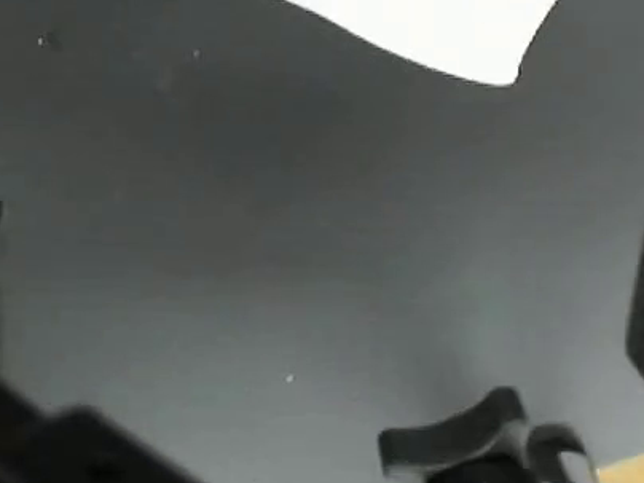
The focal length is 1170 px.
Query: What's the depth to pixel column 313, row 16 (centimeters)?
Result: 43.2 cm.
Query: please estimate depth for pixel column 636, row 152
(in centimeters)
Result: 49.8 cm.
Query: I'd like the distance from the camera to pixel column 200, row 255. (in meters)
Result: 0.504 m.
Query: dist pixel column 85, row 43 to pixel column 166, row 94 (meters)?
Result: 0.039 m.
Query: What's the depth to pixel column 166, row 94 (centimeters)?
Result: 44.5 cm.
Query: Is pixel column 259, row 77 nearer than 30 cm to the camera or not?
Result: Nope.
